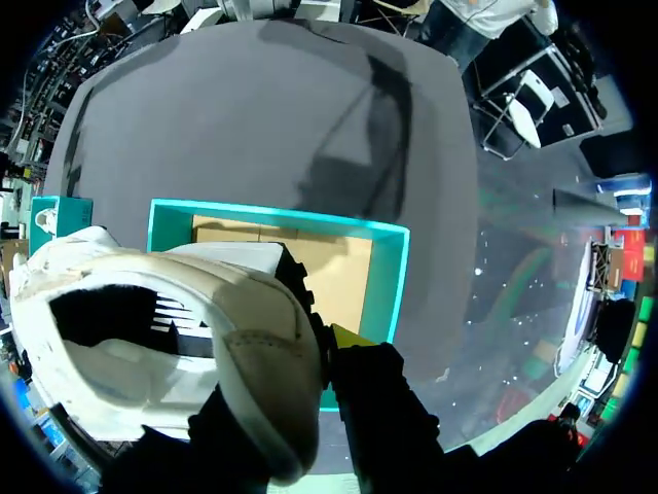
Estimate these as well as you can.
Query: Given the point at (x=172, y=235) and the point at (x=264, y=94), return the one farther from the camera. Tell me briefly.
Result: The point at (x=264, y=94) is further away.
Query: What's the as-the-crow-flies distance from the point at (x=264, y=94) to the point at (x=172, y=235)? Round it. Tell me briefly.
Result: I'd say 35 cm.
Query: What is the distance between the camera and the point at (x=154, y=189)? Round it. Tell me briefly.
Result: The point at (x=154, y=189) sits about 37 cm away.
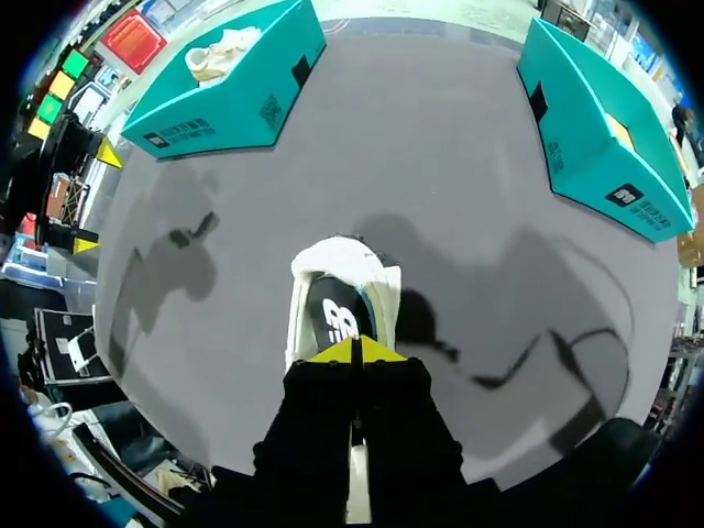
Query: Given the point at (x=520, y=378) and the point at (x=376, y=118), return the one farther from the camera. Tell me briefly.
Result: The point at (x=376, y=118) is further away.
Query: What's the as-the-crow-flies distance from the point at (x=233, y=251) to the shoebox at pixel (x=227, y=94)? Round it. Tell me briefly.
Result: I'd say 20 cm.
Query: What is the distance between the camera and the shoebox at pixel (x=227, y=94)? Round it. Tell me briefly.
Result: The shoebox at pixel (x=227, y=94) sits about 19 cm away.
